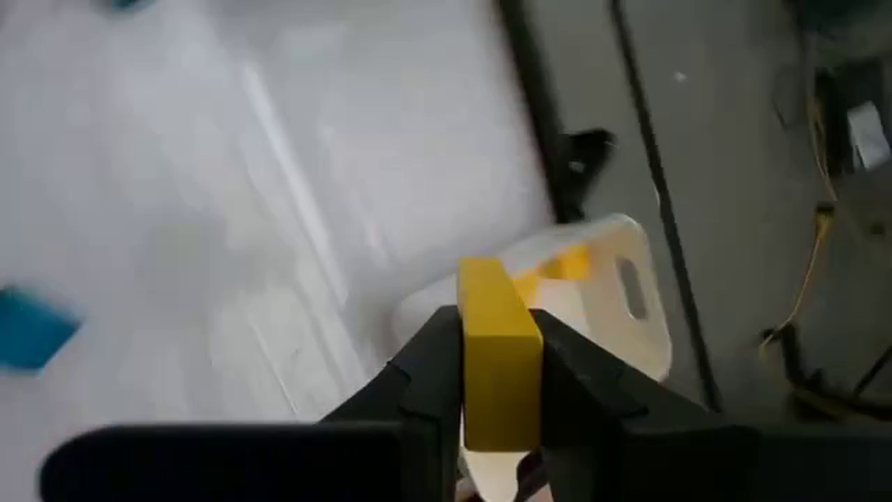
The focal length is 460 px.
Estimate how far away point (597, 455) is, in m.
0.065
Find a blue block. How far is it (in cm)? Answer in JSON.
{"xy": [38, 326], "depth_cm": 22.6}
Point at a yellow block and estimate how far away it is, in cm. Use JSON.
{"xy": [503, 336], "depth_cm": 8.4}
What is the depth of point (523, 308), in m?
0.102
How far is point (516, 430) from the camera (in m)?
0.086
